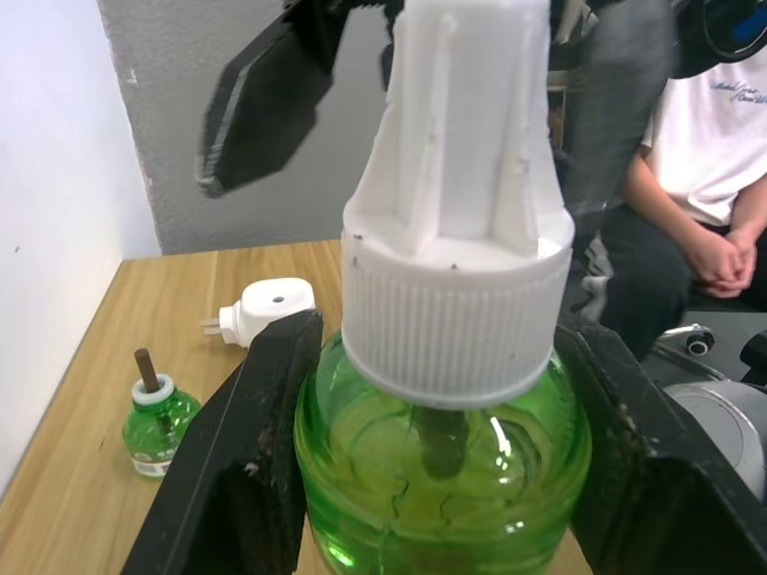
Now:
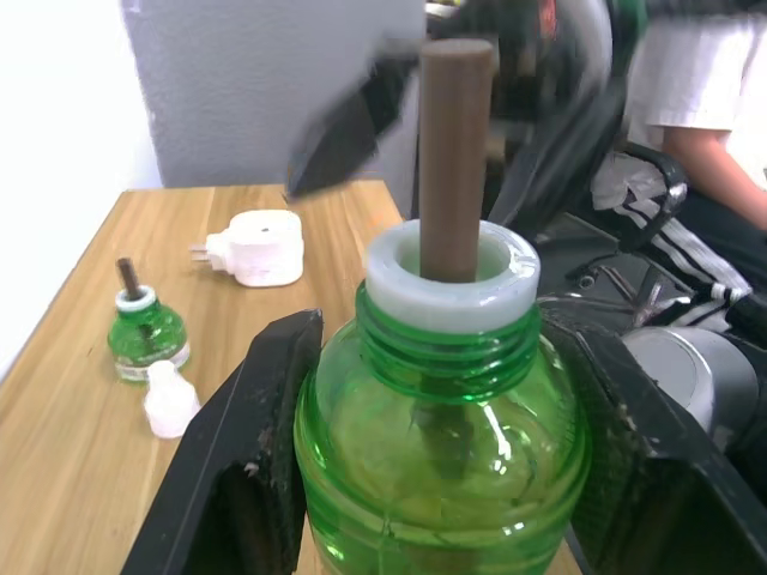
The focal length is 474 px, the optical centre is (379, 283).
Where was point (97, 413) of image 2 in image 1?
[114, 521]
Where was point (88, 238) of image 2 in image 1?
[90, 316]
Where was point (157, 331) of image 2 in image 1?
[176, 421]
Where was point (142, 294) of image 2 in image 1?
[159, 384]
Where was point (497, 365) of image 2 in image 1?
on the gripper
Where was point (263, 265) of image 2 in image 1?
hidden
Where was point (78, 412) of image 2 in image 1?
[92, 521]
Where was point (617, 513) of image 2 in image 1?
on the gripper
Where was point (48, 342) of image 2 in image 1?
[55, 437]
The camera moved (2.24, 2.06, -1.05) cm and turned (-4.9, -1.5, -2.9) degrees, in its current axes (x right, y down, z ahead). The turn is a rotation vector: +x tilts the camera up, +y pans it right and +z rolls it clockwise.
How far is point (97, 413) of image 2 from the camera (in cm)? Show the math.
Match in image 1: (114, 521)
Lens distortion: small
Without the rotation = (114, 521) rotated by (4.9, 1.5, 2.9) degrees = (129, 457)
Disparity in y = 457 - 413 = 44 px
Pixels from centre = 457 - 283 = 174 px
Depth = (focal length * move down - pixels from centre * move ahead) / disparity = (474 * 2.06 - 174 * (-1.05)) / 44 = (976.44 - (-182.7)) / 44 = 1159.14 / 44 = 26.3 cm
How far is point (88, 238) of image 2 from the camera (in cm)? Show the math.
Match in image 1: (90, 316)
Lens distortion: small
Without the rotation = (90, 316) rotated by (4.9, 1.5, 2.9) degrees = (107, 261)
Disparity in y = 261 - 238 = 23 px
Pixels from centre = 261 - 283 = -22 px
Depth = (focal length * move down - pixels from centre * move ahead) / disparity = (474 * 2.06 - (-22) * (-1.05)) / 23 = (976.44 - 23.1) / 23 = 953.34 / 23 = 41.4 cm
